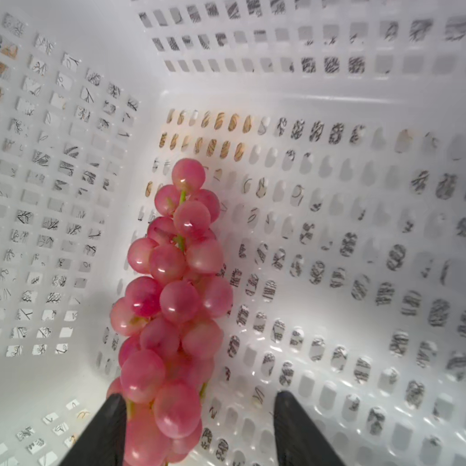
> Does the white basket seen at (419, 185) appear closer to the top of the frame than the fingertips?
Yes.
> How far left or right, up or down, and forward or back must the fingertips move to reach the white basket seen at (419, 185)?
9.4 centimeters to the right, 4.8 centimeters up and 6.2 centimeters forward.
